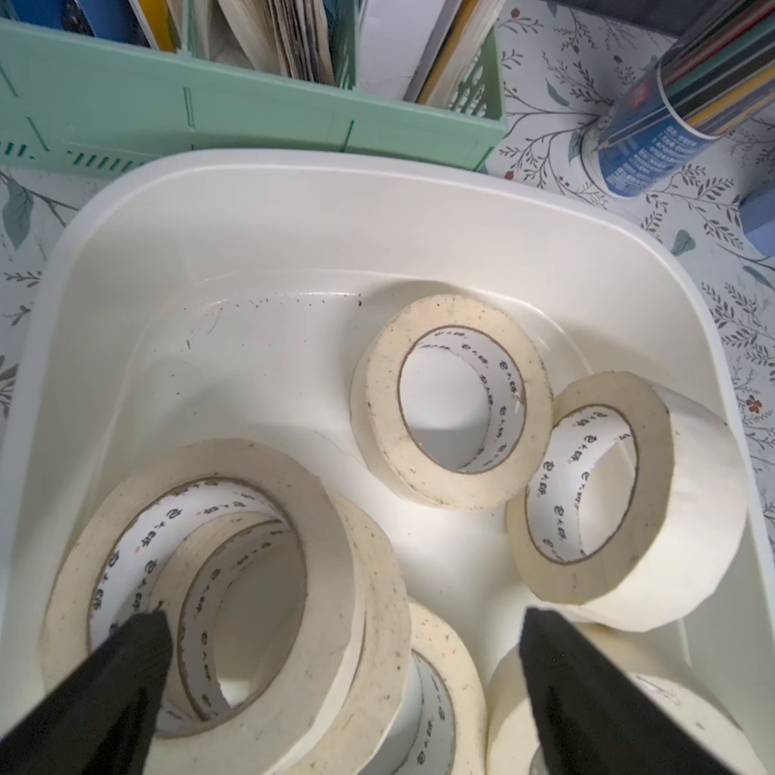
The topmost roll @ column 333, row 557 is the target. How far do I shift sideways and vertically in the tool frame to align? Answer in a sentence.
To center the topmost roll @ column 333, row 557 on the tool axis, the gripper moves 0.2 centimetres to the left and 3.4 centimetres down.
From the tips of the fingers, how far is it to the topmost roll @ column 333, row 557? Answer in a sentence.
The gap from the gripper tips to the topmost roll @ column 333, row 557 is around 6.2 centimetres.
